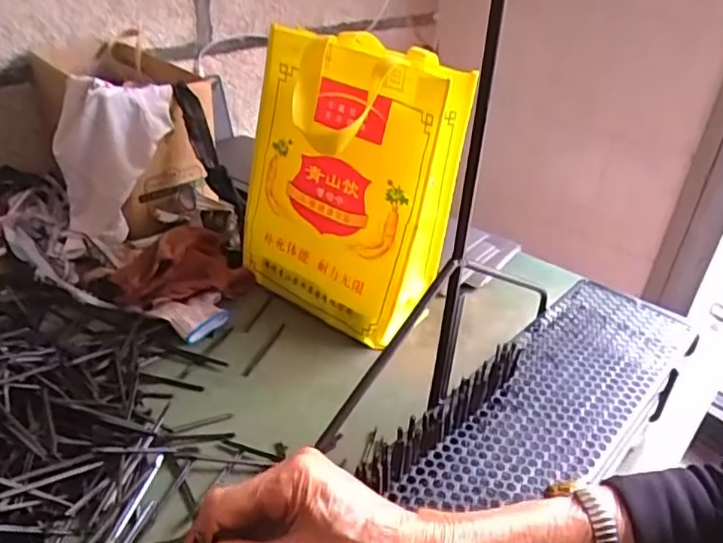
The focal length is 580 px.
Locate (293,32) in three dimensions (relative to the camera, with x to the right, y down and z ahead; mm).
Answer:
(-81, -285, 698)

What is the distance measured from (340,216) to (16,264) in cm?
49.4

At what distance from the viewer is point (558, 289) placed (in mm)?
967

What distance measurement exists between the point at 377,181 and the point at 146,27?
74.8 centimetres

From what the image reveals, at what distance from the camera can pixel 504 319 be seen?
80.8cm

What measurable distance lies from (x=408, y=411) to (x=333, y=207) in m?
0.269

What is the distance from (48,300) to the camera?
81.5 centimetres

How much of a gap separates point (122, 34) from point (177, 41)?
0.157 metres

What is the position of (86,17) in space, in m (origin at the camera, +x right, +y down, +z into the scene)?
(-0.492, -0.454, 1.048)

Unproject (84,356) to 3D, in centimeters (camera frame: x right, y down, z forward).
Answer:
(-31.6, 9.7, 66.7)

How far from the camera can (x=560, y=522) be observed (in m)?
0.342

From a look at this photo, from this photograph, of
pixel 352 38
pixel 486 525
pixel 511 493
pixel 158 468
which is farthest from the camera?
pixel 352 38

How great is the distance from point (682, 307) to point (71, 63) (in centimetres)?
152.5

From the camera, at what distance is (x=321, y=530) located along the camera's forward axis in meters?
0.302

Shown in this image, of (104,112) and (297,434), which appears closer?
(297,434)

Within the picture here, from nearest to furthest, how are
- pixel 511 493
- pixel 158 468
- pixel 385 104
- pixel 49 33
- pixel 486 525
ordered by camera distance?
1. pixel 486 525
2. pixel 511 493
3. pixel 158 468
4. pixel 385 104
5. pixel 49 33

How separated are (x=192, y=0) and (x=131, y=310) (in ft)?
2.349

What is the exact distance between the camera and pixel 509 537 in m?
0.330

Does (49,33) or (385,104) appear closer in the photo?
(385,104)

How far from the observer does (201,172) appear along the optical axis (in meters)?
0.925

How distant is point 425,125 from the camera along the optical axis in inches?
24.60

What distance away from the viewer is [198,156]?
914 mm

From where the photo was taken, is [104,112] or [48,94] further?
[48,94]
